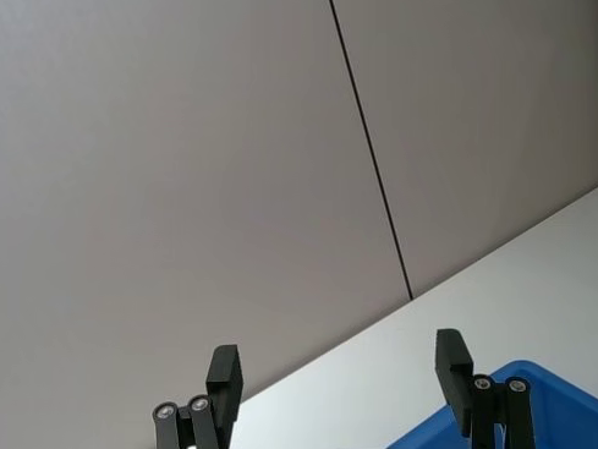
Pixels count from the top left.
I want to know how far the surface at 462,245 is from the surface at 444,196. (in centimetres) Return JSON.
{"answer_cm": 7.7}
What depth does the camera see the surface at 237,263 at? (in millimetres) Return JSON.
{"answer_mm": 497}
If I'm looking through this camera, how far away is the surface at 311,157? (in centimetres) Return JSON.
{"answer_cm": 51.0}
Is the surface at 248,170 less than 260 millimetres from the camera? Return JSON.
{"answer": false}
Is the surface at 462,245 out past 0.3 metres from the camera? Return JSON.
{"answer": true}
